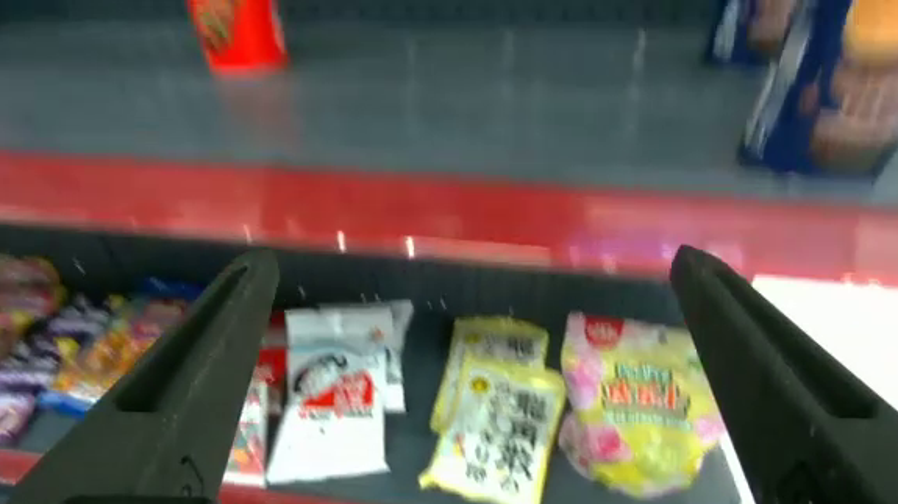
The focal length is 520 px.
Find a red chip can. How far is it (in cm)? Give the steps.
Position in the image: (238, 24)
Endpoints: (199, 36), (283, 36)
Span in the image = 283 - 199 = 84 px
Physical span ≈ 6.2 cm
Depth = focal length × physical span / span in the image = 520 × 6.2 / 84 = 38.4 cm
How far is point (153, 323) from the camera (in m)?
0.736
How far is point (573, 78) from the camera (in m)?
0.386
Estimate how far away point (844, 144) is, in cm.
24.2
